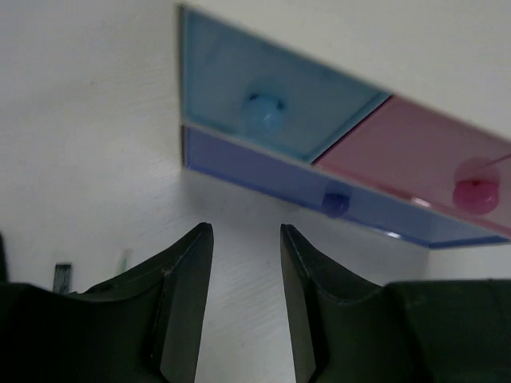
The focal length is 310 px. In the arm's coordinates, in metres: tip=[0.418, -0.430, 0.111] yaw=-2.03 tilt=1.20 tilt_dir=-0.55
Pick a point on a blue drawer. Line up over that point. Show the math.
Blue drawer: pixel (213, 155)
Where the gripper would land: (221, 253)
Gap right in the image ≈ -0.013 m
Gap up in the image ≈ 0.060 m
Image right, in the arm's axes = (cos(yaw), sin(yaw)) = (cos(-2.03), sin(-2.03)) = (-0.443, -0.896)
Image up, in the arm's axes = (-sin(yaw), cos(yaw)) = (0.896, -0.443)
Move = gap right × image right + gap up × image up = -0.013 × (-0.443, -0.896) + 0.060 × (0.896, -0.443) = (0.060, -0.015) m
Target = tip + move = (0.418, -0.430) + (0.060, -0.015) = (0.478, -0.445) m
Length of the move = √(0.060² + (-0.015)²) = 0.062 m
Lined up to begin with (within 0.02 m)? 0.062 ≥ 0.02, so no
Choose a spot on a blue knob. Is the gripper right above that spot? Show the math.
Blue knob: pixel (336, 203)
Where the gripper would land: (221, 253)
Gap right in the image ≈ 0.073 m
Gap up in the image ≈ 0.031 m
Image right, in the arm's axes = (cos(yaw), sin(yaw)) = (cos(-2.03), sin(-2.03)) = (-0.443, -0.896)
Image up, in the arm's axes = (-sin(yaw), cos(yaw)) = (0.896, -0.443)
Move = gap right × image right + gap up × image up = 0.073 × (-0.443, -0.896) + 0.031 × (0.896, -0.443) = (-0.005, -0.079) m
Target = tip + move = (0.418, -0.430) + (-0.005, -0.079) = (0.413, -0.509) m
Length of the move = √((-0.005)² + (-0.079)²) = 0.079 m
Lined up (within 0.02 m)? 0.079 ≥ 0.02, so no
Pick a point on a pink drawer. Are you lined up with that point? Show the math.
Pink drawer: pixel (442, 183)
Where the gripper would land: (221, 253)
Gap right in the image ≈ 0.094 m
Gap up in the image ≈ 0.023 m
Image right, in the arm's axes = (cos(yaw), sin(yaw)) = (cos(-2.03), sin(-2.03)) = (-0.443, -0.896)
Image up, in the arm's axes = (-sin(yaw), cos(yaw)) = (0.896, -0.443)
Move = gap right × image right + gap up × image up = 0.094 × (-0.443, -0.896) + 0.023 × (0.896, -0.443) = (-0.021, -0.094) m
Target = tip + move = (0.418, -0.430) + (-0.021, -0.094) = (0.397, -0.524) m
Length of the move = √((-0.021)² + (-0.094)²) = 0.096 m
Lined up (within 0.02 m)? 0.096 ≥ 0.02, so no
